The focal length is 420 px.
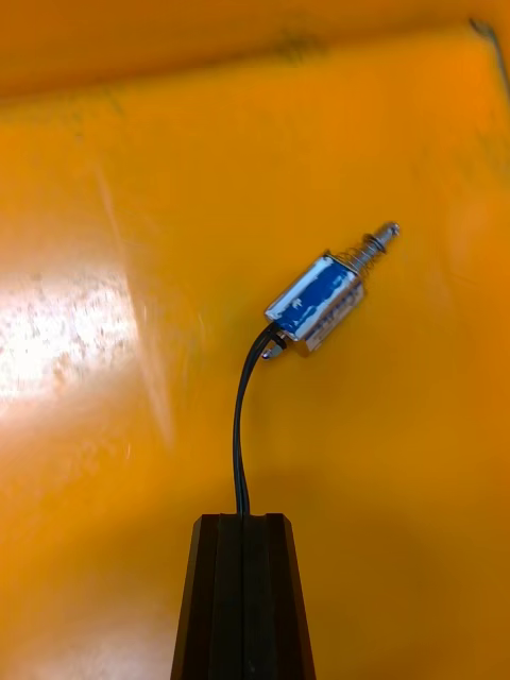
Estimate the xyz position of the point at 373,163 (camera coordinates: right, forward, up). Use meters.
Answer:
(0.046, 0.148, 0.059)

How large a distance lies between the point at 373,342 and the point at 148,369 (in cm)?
7.7

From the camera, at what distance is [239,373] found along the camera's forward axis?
0.454ft

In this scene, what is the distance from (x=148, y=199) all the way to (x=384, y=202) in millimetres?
82

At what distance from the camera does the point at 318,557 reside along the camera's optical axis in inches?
5.49

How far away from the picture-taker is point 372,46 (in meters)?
0.149

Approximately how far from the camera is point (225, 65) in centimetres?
14.2

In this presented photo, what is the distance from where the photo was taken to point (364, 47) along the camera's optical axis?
0.489 feet

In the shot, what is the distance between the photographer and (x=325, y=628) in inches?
5.46

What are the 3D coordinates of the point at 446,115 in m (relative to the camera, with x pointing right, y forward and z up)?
(0.074, 0.152, 0.079)

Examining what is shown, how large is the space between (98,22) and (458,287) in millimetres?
141

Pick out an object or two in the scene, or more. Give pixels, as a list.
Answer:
- thin black cable (237,427)

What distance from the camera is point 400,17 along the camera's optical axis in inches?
5.66

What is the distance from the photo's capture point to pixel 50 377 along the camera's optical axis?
131 mm

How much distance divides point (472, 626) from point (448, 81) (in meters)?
0.196
